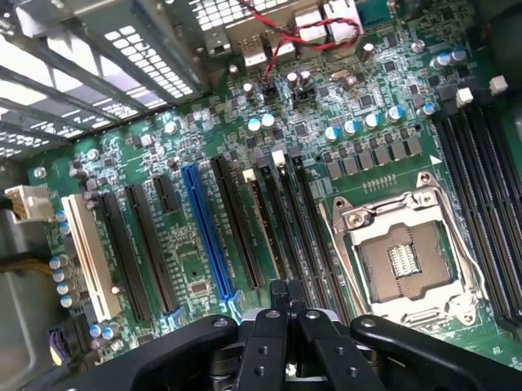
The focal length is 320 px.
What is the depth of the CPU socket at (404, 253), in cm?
20.4
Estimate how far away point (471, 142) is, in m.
0.20
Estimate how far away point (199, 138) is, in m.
0.22
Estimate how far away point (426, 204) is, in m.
0.20
